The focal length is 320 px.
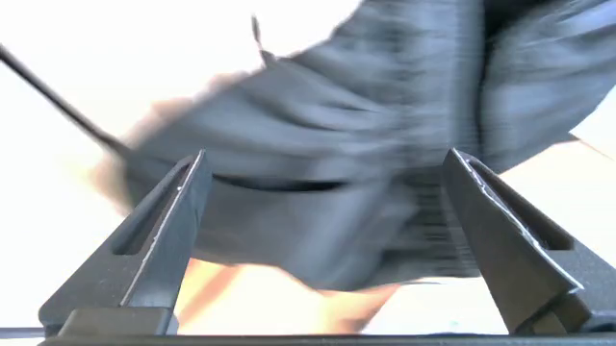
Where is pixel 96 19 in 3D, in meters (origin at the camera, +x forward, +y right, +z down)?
(0.562, -0.377, -0.279)

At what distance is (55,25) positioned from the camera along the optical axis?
20.62 inches

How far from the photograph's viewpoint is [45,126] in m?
0.601

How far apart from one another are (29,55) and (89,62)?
9.5cm

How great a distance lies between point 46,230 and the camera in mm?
744

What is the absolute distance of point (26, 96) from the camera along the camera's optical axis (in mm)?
549

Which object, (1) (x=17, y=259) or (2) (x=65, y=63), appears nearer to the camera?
(2) (x=65, y=63)

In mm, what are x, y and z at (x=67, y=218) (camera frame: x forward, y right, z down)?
(772, -589, 113)

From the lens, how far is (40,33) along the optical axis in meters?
0.512

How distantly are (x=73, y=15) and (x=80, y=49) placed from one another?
57 mm

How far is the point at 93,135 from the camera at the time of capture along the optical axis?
26.81 inches

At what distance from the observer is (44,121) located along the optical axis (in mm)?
592

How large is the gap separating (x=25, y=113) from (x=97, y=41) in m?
0.184

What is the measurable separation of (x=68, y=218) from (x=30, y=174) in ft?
0.542

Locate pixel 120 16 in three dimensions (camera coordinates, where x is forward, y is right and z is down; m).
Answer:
(0.575, -0.341, -0.291)

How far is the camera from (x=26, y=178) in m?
0.650

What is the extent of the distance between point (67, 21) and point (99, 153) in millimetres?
273

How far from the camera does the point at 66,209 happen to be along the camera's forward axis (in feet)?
2.473
